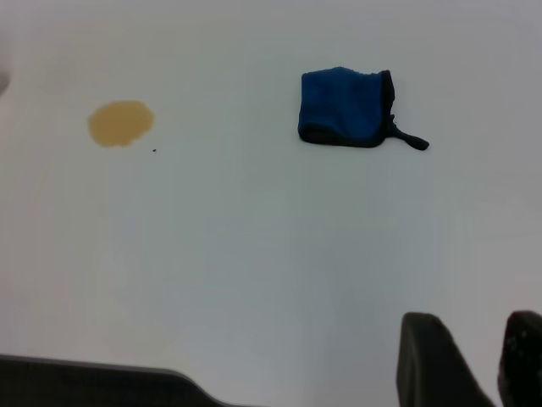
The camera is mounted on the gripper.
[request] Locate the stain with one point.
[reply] (x=121, y=124)
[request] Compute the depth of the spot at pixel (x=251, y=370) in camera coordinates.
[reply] 47.1 centimetres.
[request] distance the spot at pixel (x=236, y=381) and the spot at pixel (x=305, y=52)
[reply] 42.8 centimetres.
